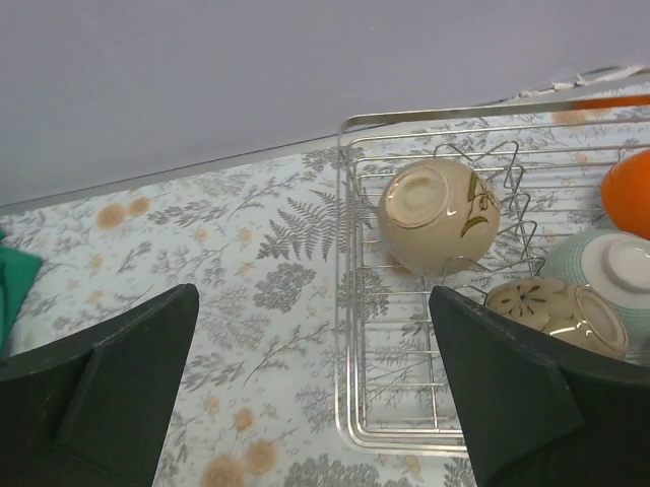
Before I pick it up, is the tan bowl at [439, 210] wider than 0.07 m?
yes
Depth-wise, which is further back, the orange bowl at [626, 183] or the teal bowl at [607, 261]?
the orange bowl
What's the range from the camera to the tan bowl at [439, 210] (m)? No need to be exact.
0.34 m
